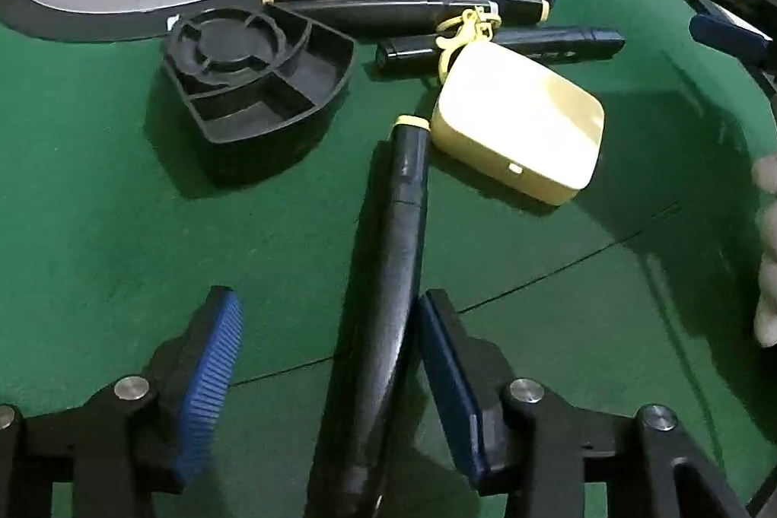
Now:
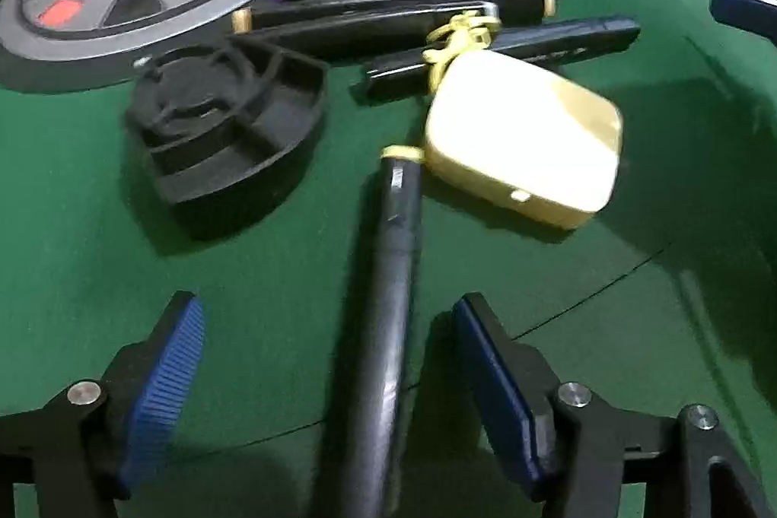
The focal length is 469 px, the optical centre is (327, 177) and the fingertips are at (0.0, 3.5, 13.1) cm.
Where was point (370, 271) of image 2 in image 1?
[382, 222]
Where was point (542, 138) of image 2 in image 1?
[536, 122]
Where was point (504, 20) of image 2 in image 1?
[504, 19]
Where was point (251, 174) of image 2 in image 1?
[283, 126]
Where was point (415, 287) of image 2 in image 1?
[422, 238]
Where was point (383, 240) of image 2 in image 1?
[395, 194]
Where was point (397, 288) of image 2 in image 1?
[409, 235]
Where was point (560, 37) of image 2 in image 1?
[553, 40]
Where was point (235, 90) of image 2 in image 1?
[269, 51]
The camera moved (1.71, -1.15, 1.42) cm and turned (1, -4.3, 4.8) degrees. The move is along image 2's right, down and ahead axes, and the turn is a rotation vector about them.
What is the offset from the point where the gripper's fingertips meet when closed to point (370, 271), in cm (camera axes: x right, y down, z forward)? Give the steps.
Match in image 1: (382, 222)
Lens distortion: small
With the camera's turn undone = (382, 222) rotated by (-1, 4.3, -4.8) degrees = (422, 225)
Parallax in x = 422 - 370 = 52 px
Pixels from centre = 422 - 327 = 95 px
Depth = (focal length * move right - pixels from centre * move ahead) / parallax = (469 * 1.71 - 95 * 1.42) / 52 = (801.99 - 134.9) / 52 = 667.09 / 52 = 12.8 cm
Right of the camera = (x - centre x) * depth / focal length = (370 - 327) * 12.8 / 469 = 1.2 cm
Down from the camera = (y - centre y) * depth / focal length = (271 - 177) * 12.8 / 469 = 2.6 cm
From the fingertips = (right, down, depth) - fingertips = (1.2, 2.6, 12.8) - (0.0, 3.5, 13.1) = (1.2, -0.9, -0.3) cm
Between the fingers? yes
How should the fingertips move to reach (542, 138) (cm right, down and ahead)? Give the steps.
Match in image 1: (536, 122)
Lens distortion: large, but it has little effect on this depth
With the camera's turn undone = (536, 122) rotated by (-1, 4.3, -4.8) degrees = (574, 109)
Parallax in x = 574 - 542 = 32 px
Pixels from centre = 574 - 327 = 247 px
Depth = (focal length * move right - pixels from centre * move ahead) / parallax = (469 * 1.71 - 247 * 1.42) / 32 = (801.99 - 350.74) / 32 = 451.25 / 32 = 14.1 cm
Right of the camera ~ 7.0 cm
Down from the camera ~ -1.3 cm
From the fingertips = (right, down, depth) - fingertips = (7.0, -1.3, 14.1) - (0.0, 3.5, 13.1) = (7.0, -4.8, 1.0) cm
Between the fingers? no
